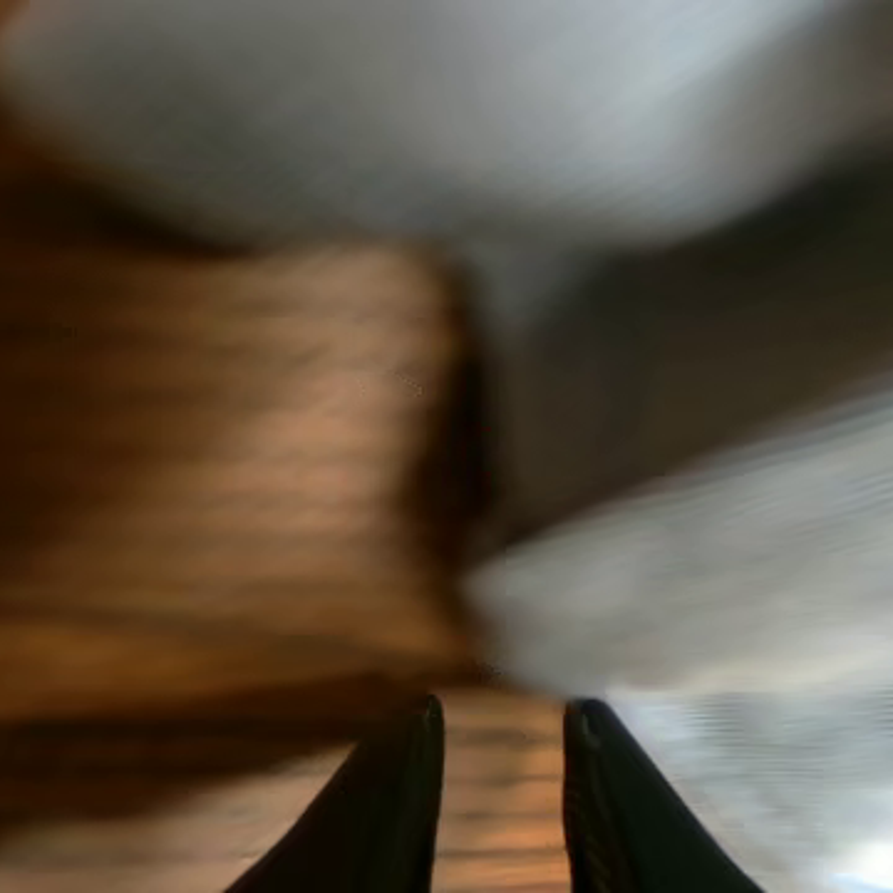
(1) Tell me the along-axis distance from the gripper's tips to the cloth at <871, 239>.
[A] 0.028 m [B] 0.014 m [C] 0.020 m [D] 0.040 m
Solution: [D]
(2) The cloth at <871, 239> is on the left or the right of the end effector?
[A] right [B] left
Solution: [A]
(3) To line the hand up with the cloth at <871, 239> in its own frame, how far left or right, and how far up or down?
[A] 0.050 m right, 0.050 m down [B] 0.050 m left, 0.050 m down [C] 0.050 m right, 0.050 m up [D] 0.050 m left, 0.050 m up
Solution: [C]
